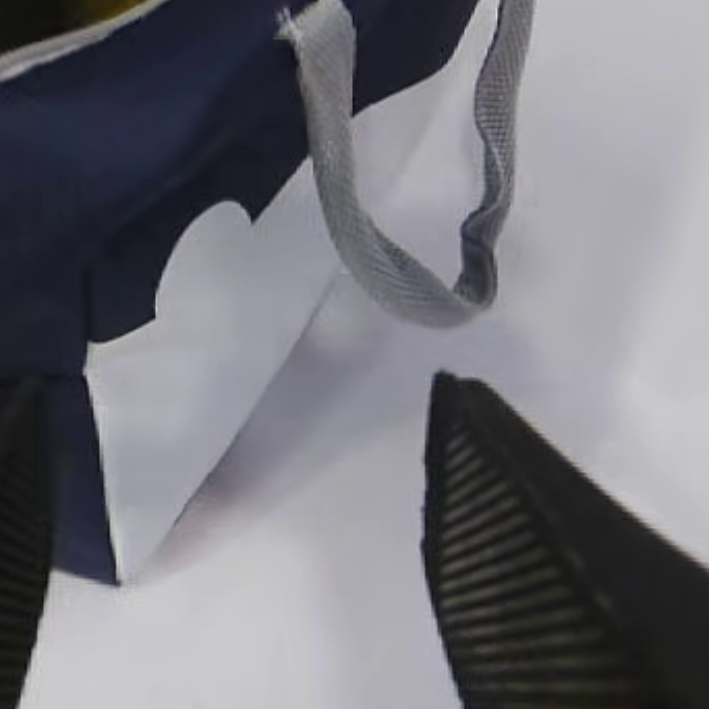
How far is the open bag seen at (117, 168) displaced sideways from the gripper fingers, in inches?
Should be 0.9 inches left.

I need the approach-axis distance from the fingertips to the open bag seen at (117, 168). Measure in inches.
Approximately 4.1 inches.

